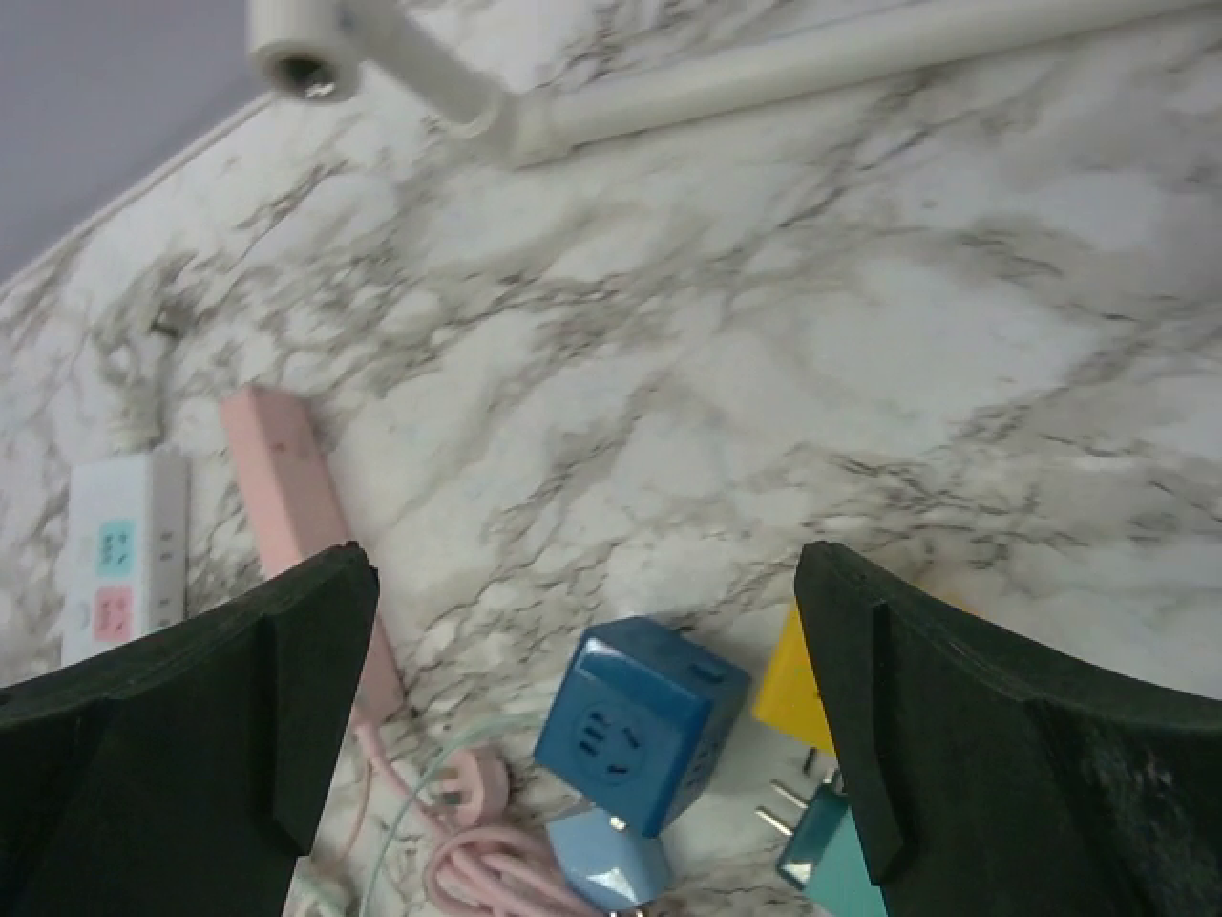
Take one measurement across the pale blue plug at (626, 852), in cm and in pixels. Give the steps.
Real size ≈ 4.5 cm
Edge pixels: (564, 874), (662, 841)
Apparent size = sqrt((662 - 564)^2 + (874 - 841)^2) = 103 px
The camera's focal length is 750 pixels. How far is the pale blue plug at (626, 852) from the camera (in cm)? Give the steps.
Depth = focal length * real size / apparent size = 750 * 4.5 / 103 = 32.8 cm
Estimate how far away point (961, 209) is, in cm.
30.4
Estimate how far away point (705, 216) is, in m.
0.35
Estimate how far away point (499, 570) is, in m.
0.39
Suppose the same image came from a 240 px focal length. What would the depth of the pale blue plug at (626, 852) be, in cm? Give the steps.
Depth = focal length * real size / apparent size = 240 * 4.5 / 103 = 10.5 cm
